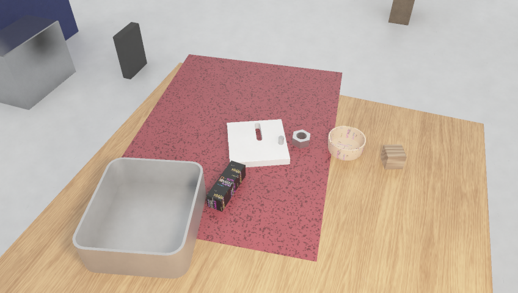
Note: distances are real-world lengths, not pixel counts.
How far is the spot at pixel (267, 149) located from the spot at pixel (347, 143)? 16 cm.
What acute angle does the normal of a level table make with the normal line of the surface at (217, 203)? 90 deg.
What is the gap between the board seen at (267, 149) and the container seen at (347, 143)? 8 cm.
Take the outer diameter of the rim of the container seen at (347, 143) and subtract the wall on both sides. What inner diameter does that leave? 6 cm.
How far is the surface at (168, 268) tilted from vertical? 0 deg.
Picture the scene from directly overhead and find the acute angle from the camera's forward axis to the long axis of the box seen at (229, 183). 24 deg.
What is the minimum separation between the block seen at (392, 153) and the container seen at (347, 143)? 3 cm.
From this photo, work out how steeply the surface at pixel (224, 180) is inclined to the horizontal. 0 deg.
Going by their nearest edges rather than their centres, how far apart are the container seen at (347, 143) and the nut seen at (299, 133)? 3 cm.
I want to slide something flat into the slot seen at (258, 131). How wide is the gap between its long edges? 1 cm.
